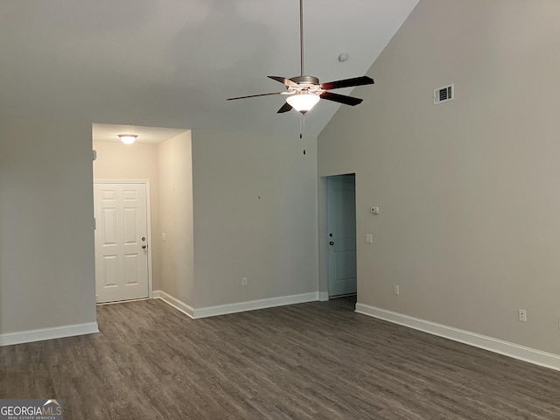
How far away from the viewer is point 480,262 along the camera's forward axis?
189 inches

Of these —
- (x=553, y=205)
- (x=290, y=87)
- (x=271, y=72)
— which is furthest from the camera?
(x=271, y=72)

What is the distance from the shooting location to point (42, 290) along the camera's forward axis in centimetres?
538

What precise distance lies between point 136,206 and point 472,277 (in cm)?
531

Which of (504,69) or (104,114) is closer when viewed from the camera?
(504,69)

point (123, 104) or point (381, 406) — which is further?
point (123, 104)

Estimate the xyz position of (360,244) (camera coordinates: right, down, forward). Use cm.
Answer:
(116, 50, 645)

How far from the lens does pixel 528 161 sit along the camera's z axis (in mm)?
4336

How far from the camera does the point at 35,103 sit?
16.8 feet

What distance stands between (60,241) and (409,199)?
171 inches

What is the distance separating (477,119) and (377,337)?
2685mm

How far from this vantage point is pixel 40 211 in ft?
17.6

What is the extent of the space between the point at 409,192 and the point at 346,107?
5.62 ft

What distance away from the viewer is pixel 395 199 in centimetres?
584

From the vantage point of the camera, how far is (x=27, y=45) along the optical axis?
14.1 ft

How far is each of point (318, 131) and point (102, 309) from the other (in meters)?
4.37

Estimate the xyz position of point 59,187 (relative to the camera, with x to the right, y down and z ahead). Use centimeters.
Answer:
(-268, -27, 548)

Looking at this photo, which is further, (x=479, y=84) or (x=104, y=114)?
(x=104, y=114)

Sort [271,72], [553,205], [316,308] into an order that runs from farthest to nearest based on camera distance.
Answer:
[316,308]
[271,72]
[553,205]

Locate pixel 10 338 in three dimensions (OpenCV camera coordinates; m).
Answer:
(-3.12, 1.48, 5.19)

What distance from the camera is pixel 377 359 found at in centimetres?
454

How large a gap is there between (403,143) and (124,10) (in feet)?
11.6

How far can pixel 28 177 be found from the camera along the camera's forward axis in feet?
17.4
